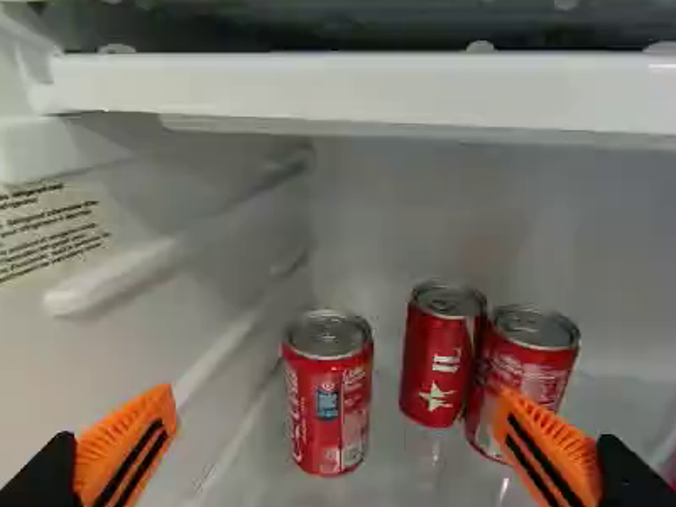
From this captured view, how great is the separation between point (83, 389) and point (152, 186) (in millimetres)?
97

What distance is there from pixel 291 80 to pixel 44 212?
0.341 feet

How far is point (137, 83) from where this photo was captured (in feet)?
0.419

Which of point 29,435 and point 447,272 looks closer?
point 29,435

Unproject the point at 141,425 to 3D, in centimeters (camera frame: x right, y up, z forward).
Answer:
(-7.2, -6.3, 14.1)

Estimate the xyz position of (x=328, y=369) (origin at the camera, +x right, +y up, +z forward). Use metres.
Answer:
(-0.005, -0.067, 0.224)

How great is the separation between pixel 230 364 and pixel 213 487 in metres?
0.085

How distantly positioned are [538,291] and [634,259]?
0.082m

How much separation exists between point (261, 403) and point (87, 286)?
20.5cm

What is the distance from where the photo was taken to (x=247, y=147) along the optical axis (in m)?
0.287

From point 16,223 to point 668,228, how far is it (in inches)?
17.14

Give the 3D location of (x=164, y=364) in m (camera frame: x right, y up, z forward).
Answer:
(-0.094, -0.061, 0.215)

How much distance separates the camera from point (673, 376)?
0.368 m

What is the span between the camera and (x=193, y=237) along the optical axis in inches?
9.14

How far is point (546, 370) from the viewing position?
23.5cm

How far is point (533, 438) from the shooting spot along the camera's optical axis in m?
0.141

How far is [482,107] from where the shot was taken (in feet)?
0.344

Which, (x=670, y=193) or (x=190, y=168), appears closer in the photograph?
(x=190, y=168)

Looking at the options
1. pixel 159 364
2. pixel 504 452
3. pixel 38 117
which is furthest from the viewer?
pixel 159 364

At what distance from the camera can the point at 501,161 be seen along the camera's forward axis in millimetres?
368

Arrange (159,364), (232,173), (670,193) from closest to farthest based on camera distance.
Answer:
(159,364), (232,173), (670,193)

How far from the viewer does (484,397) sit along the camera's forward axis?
0.260m

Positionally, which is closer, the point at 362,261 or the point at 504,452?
the point at 504,452
